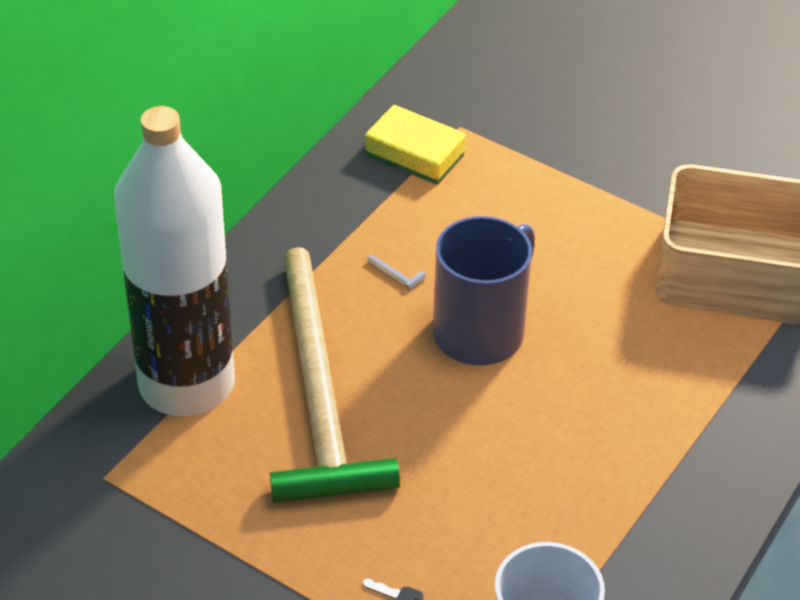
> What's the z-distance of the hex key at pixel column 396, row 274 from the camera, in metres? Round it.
It's roughly 1.8 m from the lens.
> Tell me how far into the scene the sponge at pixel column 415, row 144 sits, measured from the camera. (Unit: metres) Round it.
About 1.9 m from the camera.
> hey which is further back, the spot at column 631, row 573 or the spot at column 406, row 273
The farther one is the spot at column 406, row 273.
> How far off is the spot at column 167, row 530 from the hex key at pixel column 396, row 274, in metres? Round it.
That's roughly 0.4 m.
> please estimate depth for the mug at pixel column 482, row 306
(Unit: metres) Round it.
The camera is 1.6 m from the mug at pixel column 482, row 306.
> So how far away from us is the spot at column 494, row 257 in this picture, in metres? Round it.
I'd say 1.7 m.
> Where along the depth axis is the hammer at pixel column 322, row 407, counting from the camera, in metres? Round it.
Close to 1.6 m.
